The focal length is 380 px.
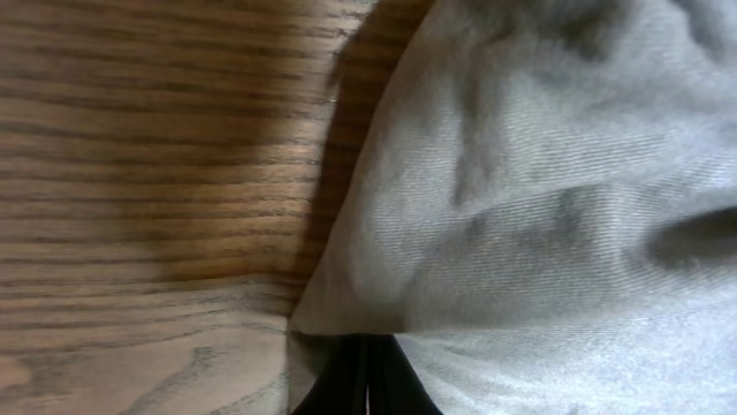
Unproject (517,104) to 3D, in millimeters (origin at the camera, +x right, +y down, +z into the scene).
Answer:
(31, -22, 77)

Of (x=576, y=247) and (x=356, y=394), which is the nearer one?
(x=356, y=394)

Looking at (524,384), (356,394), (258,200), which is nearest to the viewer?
(356,394)

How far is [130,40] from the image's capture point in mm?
66

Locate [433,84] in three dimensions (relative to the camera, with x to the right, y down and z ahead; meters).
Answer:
(0.013, -0.025, 0.076)

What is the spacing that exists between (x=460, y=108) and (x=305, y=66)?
0.033 meters

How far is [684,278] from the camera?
9.5 centimetres

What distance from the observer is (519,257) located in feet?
0.294

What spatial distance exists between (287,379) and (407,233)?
5.6cm

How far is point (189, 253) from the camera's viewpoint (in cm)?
8.5

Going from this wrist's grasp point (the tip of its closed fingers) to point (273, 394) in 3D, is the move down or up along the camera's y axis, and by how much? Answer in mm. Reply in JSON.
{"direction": "down", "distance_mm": 20}

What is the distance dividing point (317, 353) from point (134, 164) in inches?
2.49

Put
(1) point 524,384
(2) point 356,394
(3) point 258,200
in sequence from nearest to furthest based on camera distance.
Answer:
(2) point 356,394 < (3) point 258,200 < (1) point 524,384

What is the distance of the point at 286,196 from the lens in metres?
0.083

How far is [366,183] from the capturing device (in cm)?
8.2

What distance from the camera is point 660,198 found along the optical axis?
0.296 feet

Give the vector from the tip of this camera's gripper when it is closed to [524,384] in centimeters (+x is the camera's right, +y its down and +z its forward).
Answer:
(4.9, 2.1, 2.1)

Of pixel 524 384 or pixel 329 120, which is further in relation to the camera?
pixel 524 384

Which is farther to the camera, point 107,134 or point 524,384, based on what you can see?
point 524,384

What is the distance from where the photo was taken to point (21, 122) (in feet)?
0.224

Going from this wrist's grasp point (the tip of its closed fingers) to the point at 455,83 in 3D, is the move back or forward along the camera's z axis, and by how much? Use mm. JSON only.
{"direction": "back", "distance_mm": 19}

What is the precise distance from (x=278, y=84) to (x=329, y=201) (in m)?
0.027

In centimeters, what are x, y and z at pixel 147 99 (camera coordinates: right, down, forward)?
(-4.2, -2.1, 7.1)

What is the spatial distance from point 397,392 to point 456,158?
4.8 cm

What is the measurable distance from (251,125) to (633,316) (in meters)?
0.112

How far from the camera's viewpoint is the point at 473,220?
3.45 inches

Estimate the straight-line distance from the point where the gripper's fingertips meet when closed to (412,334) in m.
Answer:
0.013
